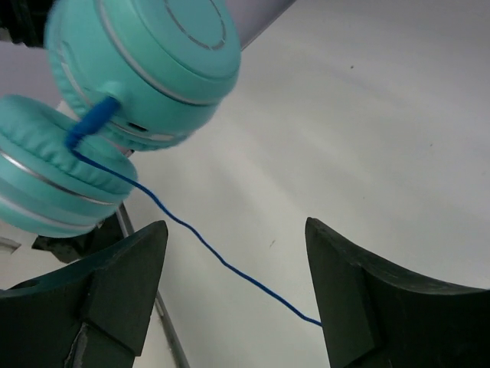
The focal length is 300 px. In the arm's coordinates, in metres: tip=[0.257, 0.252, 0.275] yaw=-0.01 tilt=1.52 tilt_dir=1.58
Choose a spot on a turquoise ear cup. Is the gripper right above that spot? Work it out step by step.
Turquoise ear cup: at (164, 57)
Where the gripper would land: (343, 326)
Error right in the image ≈ 0.010 m, ignoring height (the point only appears left of the landing spot because of the viewpoint)
Error up in the image ≈ 0.031 m
Image right, in the arm's axes = (cos(yaw), sin(yaw)) = (cos(-0.01), sin(-0.01)) = (1.000, -0.010)
Image up, in the arm's axes = (-sin(yaw), cos(yaw)) = (0.010, 1.000)
Move = error right · image right + error up · image up = 0.010 · (1.000, -0.010) + 0.031 · (0.010, 1.000) = (0.010, 0.031) m
Goal = tip + move = (0.257, 0.252) + (0.010, 0.031) = (0.267, 0.283) m
Length of the move = √(0.010² + 0.031²) = 0.033 m
Lined up (within 0.02 m)? 0.033 ≥ 0.02, so no
